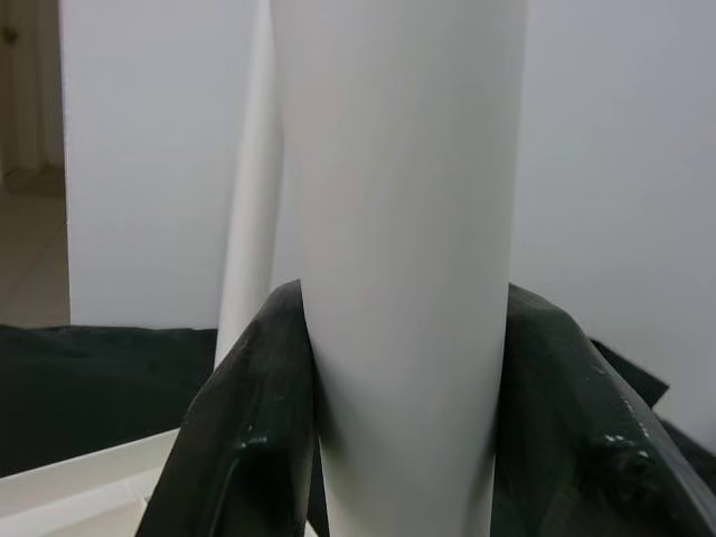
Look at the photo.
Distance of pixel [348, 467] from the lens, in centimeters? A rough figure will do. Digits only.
7

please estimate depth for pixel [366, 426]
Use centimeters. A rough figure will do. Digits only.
7

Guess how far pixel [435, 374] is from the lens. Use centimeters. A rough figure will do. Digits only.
6

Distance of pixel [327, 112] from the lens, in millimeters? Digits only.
60

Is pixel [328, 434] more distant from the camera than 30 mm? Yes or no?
Yes.

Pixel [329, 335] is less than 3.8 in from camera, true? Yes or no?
Yes.

